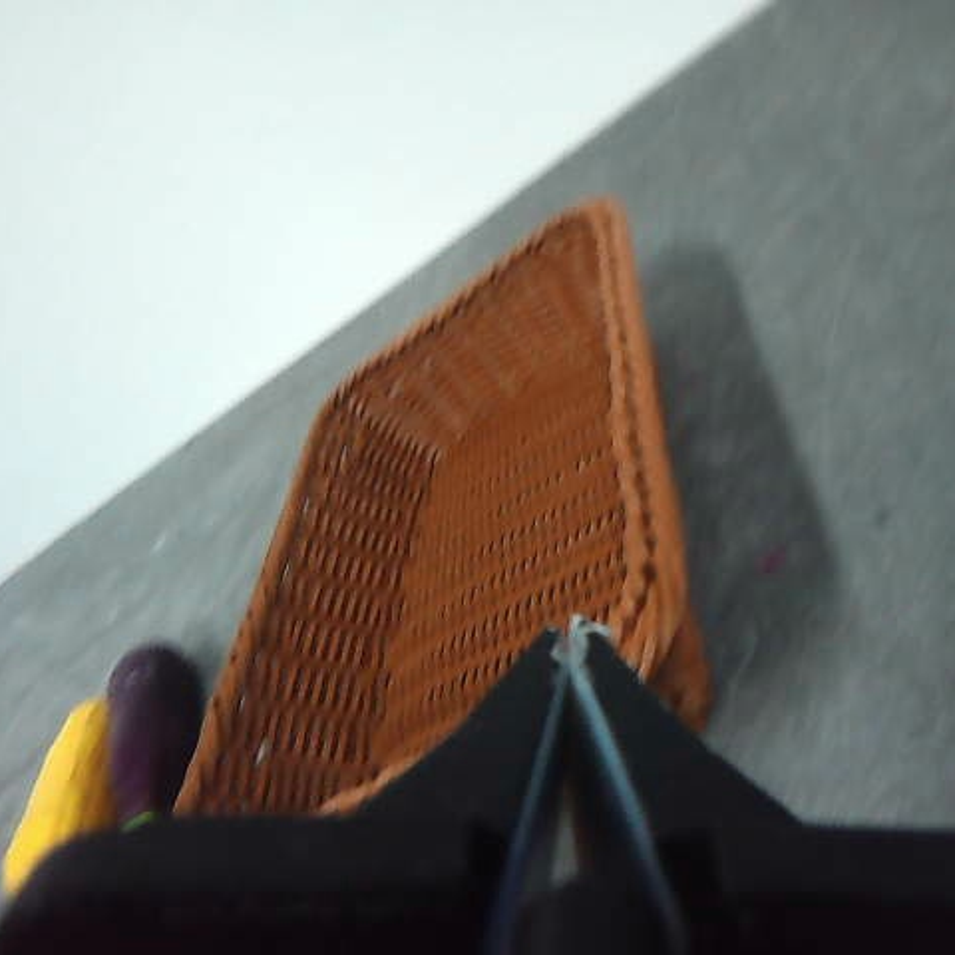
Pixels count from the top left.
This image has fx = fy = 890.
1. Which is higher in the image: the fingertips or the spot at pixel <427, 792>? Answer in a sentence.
The fingertips are higher in the image.
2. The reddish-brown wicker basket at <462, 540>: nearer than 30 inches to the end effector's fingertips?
yes
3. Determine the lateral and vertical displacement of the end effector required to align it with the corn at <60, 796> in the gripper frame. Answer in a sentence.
In gripper coordinates, pointing the fingers straight at the corn at <60, 796> calls for a shift of 0.252 meters to the left and 0.232 meters down.
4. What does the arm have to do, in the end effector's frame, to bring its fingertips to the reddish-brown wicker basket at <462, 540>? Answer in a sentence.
The fingertips will meet the reddish-brown wicker basket at <462, 540> after a gripper-frame move of 0.051 meters to the left, 0.097 meters down and 0.252 meters forward.
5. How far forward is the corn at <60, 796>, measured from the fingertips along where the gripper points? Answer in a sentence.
The approach-axis offset between the TCP and the corn at <60, 796> is 0.247 meters.
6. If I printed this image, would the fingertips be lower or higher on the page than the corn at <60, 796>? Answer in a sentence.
The fingertips are higher in the image.
